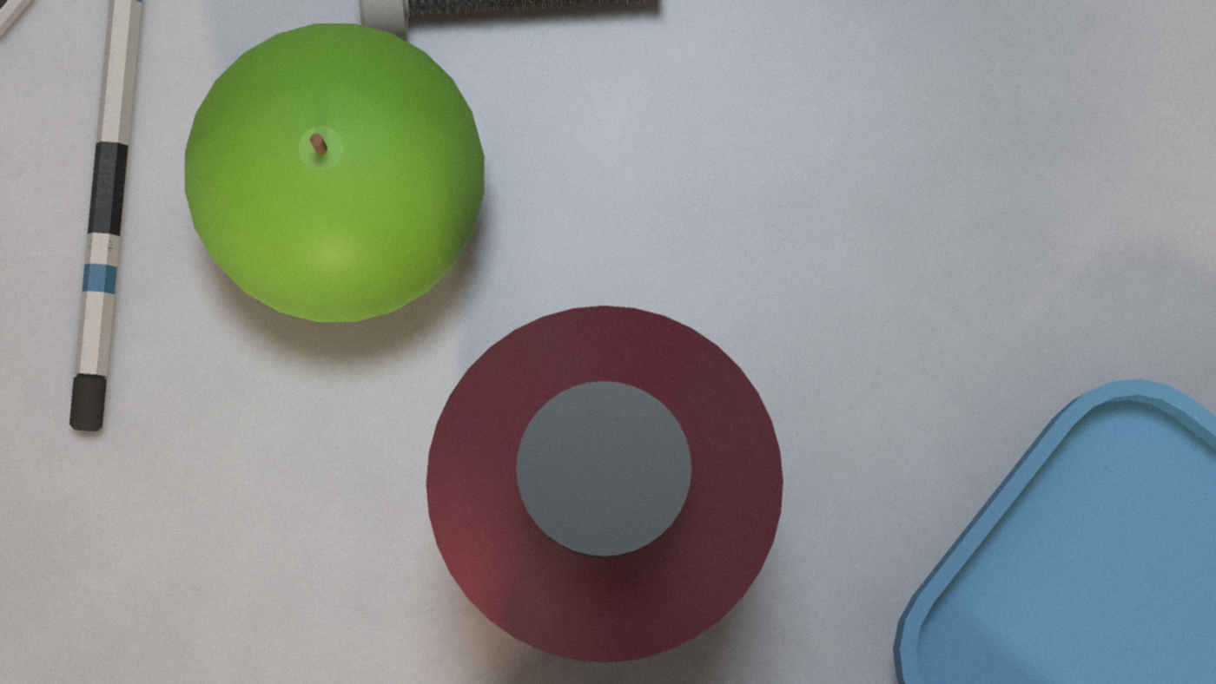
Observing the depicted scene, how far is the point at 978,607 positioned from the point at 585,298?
0.359ft

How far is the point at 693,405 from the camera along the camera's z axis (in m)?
0.510

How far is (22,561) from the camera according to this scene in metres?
0.619

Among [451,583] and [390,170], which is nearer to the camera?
[390,170]

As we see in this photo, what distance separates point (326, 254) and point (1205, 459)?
198 millimetres

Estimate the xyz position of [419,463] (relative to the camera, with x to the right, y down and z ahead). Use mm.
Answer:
(-42, 27, 622)

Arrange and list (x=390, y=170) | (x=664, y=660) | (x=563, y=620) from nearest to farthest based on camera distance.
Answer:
1. (x=563, y=620)
2. (x=390, y=170)
3. (x=664, y=660)

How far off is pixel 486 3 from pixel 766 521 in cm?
15.7

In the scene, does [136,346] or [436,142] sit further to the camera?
[136,346]

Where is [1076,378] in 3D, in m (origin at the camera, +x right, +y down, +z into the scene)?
(0.103, 0.008, 0.623)

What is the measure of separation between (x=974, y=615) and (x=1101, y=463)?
1.72 inches

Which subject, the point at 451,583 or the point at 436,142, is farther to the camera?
the point at 451,583

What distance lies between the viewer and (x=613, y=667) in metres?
0.617

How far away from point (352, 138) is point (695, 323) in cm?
9.7

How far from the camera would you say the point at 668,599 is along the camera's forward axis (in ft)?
1.678

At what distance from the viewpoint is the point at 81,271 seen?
62.6cm

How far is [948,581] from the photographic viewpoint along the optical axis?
603mm

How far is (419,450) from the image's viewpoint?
0.622m

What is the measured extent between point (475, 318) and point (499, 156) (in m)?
0.037

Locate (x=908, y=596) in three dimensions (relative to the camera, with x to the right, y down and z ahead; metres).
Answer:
(0.066, 0.056, 0.618)

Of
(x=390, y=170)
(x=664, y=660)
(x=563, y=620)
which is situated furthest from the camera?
(x=664, y=660)

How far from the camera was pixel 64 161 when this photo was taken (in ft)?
2.064

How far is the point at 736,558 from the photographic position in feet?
1.695
